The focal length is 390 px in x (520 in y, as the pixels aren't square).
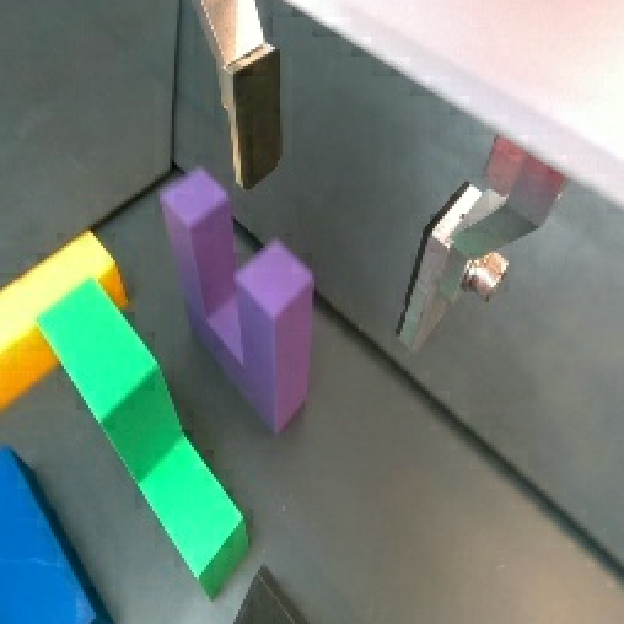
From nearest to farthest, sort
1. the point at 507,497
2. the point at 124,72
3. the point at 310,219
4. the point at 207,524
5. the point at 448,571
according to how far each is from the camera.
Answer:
the point at 207,524
the point at 448,571
the point at 507,497
the point at 310,219
the point at 124,72

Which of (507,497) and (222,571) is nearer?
(222,571)

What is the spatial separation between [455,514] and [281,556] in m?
0.114

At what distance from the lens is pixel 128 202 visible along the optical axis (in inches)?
14.64

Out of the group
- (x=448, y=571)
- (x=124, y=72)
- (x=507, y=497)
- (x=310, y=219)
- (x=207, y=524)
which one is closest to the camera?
(x=207, y=524)

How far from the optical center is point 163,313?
1.020 feet

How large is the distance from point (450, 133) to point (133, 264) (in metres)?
0.270

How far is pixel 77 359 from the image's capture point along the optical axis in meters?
0.170

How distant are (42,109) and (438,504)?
15.33 inches

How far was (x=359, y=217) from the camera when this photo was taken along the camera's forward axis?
306 mm

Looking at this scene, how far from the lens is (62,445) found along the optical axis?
25.2 centimetres

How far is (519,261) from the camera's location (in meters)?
0.259

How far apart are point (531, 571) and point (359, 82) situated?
282 mm

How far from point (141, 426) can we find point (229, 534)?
6.0 cm

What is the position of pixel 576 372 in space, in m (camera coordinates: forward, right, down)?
(0.244, 0.167, 0.029)

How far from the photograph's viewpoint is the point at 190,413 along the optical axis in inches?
10.62

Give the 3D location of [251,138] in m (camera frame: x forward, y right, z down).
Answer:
(0.138, -0.022, -0.047)

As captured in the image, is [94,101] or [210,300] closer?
[210,300]

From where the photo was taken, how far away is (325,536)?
237mm

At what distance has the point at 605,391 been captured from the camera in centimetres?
23.7

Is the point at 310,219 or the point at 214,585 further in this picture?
the point at 310,219

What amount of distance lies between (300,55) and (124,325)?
0.239 meters

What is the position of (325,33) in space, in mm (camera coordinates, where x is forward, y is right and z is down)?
(314, 11, -171)
